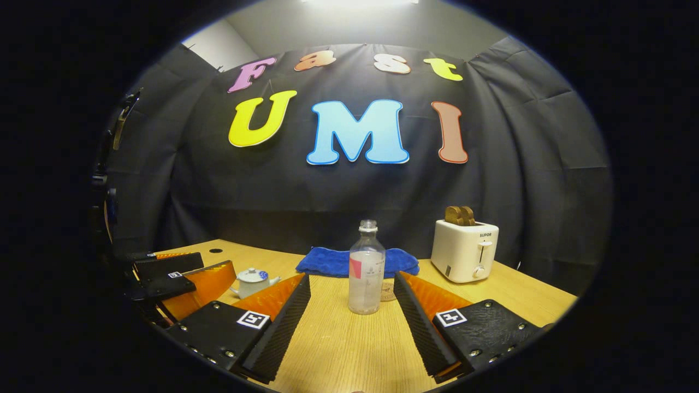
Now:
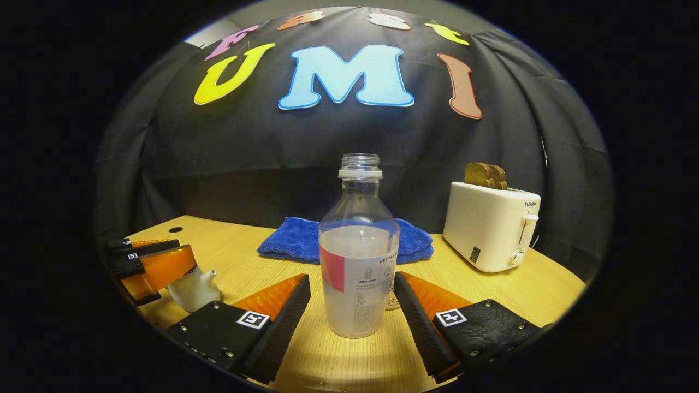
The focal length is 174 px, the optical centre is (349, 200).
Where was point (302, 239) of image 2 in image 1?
[328, 261]
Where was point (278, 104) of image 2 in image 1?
[307, 159]
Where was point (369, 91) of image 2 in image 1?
[375, 151]
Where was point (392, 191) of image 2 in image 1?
[393, 228]
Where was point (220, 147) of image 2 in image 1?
[257, 188]
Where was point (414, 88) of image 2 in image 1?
[410, 143]
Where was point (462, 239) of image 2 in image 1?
[441, 260]
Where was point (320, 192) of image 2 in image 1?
[340, 228]
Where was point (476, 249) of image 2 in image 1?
[448, 267]
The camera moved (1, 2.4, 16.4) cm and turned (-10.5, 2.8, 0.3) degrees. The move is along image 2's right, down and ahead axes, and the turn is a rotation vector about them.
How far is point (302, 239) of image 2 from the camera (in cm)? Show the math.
In image 1: (328, 261)
Lens distortion: too large to triangulate
Depth: about 34.0 cm
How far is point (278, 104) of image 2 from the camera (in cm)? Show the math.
In image 1: (307, 159)
Lens distortion: too large to triangulate
Depth: about 36.8 cm
